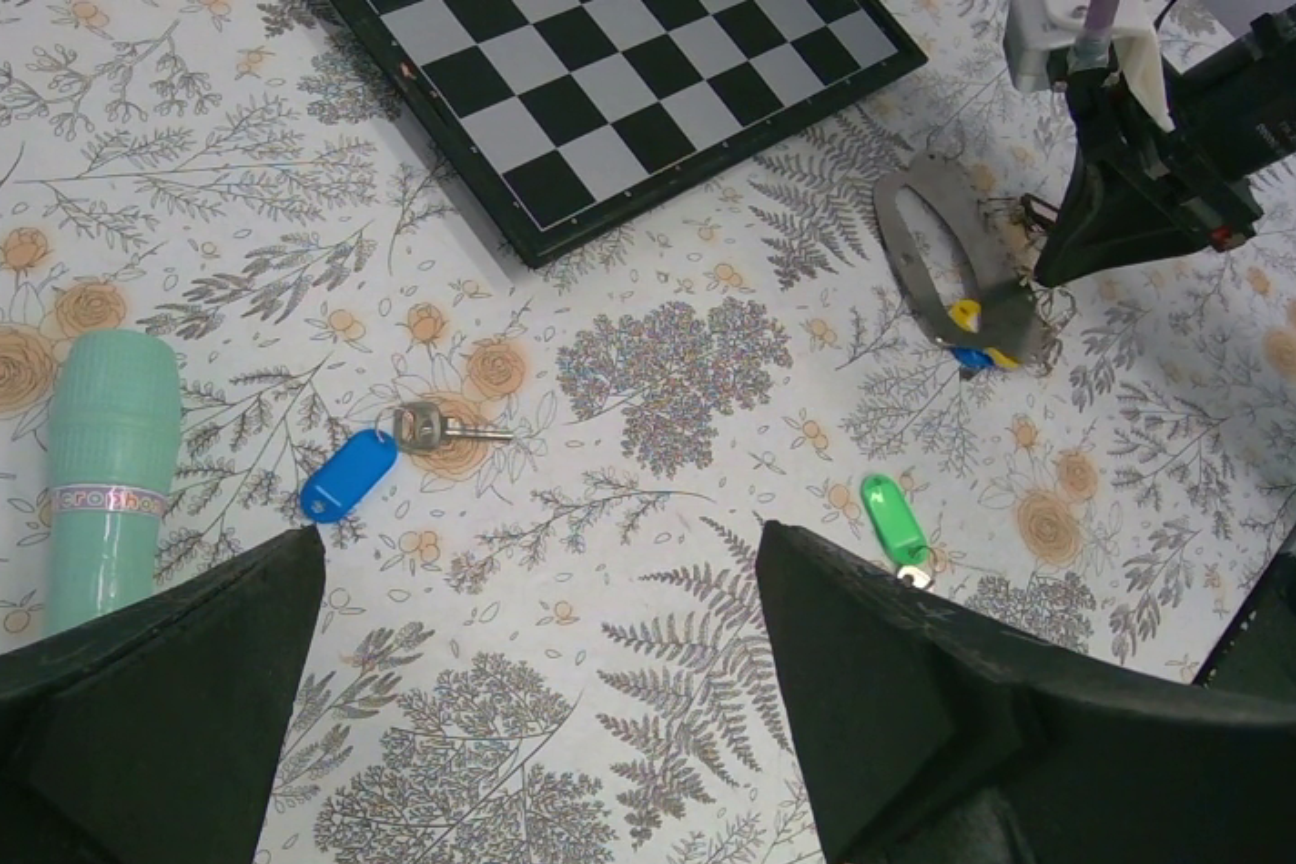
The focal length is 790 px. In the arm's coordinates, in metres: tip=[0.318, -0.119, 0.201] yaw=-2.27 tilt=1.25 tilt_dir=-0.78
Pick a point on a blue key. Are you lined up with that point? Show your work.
Blue key: pixel (343, 481)
Where the gripper would land if it went straight down: (433, 653)
Offset right in the image ≈ -0.042 m
Offset up in the image ≈ 0.069 m
Image right, in the arm's axes = (cos(yaw), sin(yaw)) = (cos(-2.27), sin(-2.27)) = (-0.644, -0.765)
Image up, in the arm's axes = (-sin(yaw), cos(yaw)) = (0.765, -0.644)
Move = offset right × image right + offset up × image up = -0.042 × (-0.644, -0.765) + 0.069 × (0.765, -0.644) = (0.080, -0.012) m
Goal = tip + move = (0.318, -0.119) + (0.080, -0.012) = (0.398, -0.131) m
Distance to move = √(0.080² + (-0.012)²) = 0.081 m
Lined up (within 0.02 m)? 0.081 ≥ 0.02, so no
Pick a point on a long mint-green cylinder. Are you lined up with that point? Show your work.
Long mint-green cylinder: pixel (111, 441)
Where the gripper would land if it went straight down: (433, 653)
Offset right in the image ≈ -0.123 m
Offset up in the image ≈ 0.066 m
Image right, in the arm's axes = (cos(yaw), sin(yaw)) = (cos(-2.27), sin(-2.27)) = (-0.644, -0.765)
Image up, in the arm's axes = (-sin(yaw), cos(yaw)) = (0.765, -0.644)
Move = offset right × image right + offset up × image up = -0.123 × (-0.644, -0.765) + 0.066 × (0.765, -0.644) = (0.130, 0.052) m
Goal = tip + move = (0.318, -0.119) + (0.130, 0.052) = (0.448, -0.067) m
Distance to move = √(0.130² + 0.052²) = 0.140 m
Lined up (within 0.02 m)? 0.140 ≥ 0.02, so no
